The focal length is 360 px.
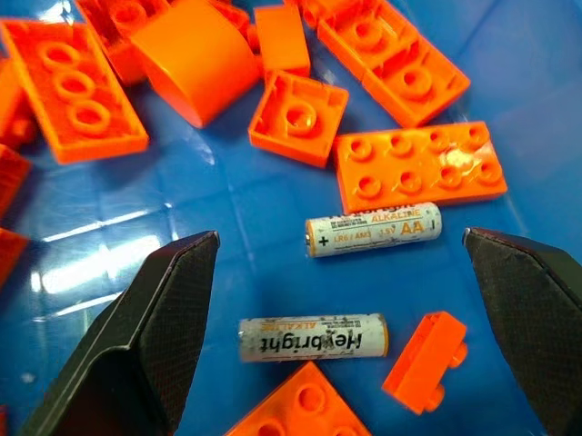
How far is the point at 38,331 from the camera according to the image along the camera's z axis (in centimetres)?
11.6

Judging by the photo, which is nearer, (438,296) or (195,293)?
(195,293)

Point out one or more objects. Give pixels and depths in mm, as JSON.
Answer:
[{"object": "flat eight-stud brick", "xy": [418, 175], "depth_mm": 130}]

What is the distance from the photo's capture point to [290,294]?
0.12 meters

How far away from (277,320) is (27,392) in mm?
81

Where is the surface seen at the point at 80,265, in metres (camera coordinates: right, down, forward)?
(-0.072, 0.017, 0.124)

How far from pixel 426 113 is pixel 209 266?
10.5 cm

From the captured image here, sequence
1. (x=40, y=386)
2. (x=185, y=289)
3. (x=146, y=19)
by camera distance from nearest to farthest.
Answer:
1. (x=185, y=289)
2. (x=40, y=386)
3. (x=146, y=19)

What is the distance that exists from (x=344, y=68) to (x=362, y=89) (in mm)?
13

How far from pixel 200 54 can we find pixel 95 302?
9.3cm

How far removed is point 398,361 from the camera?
117 mm

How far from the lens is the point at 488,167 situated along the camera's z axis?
13.5 cm

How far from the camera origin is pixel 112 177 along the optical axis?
134 mm

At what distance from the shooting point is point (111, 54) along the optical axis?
0.429 feet

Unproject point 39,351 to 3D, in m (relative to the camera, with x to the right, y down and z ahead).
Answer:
(-0.080, 0.043, 0.114)

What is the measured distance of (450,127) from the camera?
0.453ft

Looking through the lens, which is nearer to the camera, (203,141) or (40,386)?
(40,386)

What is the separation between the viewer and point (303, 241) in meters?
0.13
